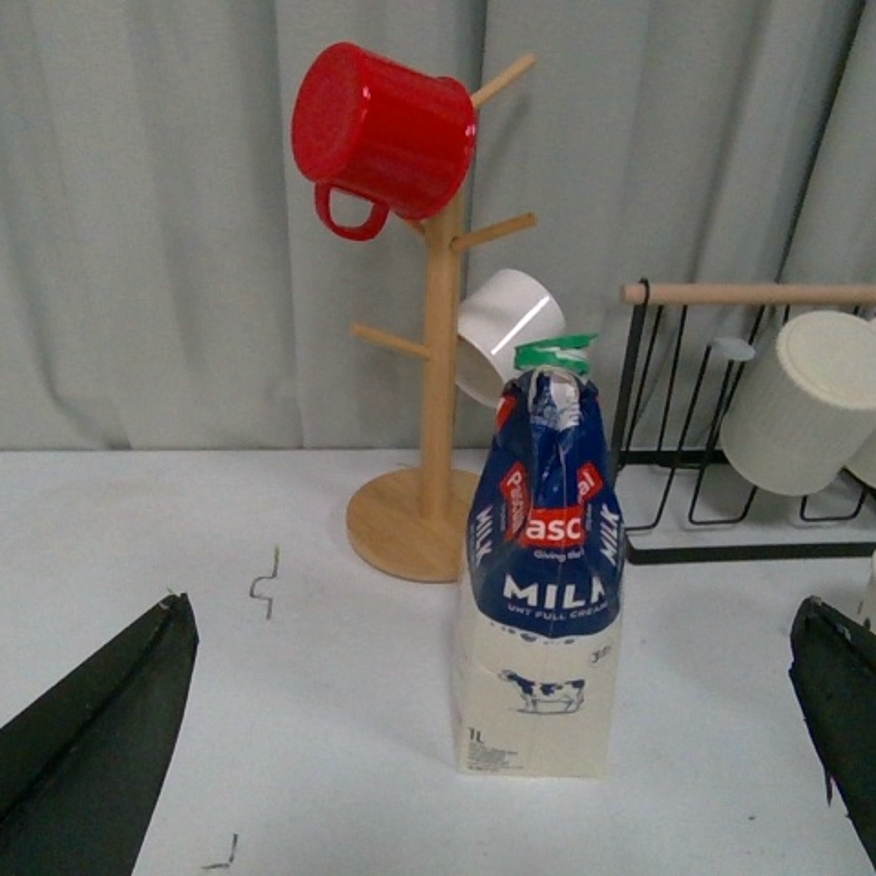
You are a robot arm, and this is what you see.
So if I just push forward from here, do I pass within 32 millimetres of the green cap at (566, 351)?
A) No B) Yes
A
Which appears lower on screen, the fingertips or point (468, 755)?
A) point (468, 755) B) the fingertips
A
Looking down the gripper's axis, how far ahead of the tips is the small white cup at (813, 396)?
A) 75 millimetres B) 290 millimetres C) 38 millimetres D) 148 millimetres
B
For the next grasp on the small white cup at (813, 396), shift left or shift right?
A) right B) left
A
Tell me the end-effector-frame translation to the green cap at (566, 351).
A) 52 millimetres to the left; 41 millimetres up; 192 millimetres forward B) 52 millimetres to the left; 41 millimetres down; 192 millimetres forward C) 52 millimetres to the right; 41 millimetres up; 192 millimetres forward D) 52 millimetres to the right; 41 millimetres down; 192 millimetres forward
D
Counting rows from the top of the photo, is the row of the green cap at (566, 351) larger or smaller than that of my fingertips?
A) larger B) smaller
B
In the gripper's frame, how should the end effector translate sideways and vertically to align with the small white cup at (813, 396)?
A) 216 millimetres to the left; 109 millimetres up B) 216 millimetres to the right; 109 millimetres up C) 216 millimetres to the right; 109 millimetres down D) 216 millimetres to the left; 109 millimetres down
C
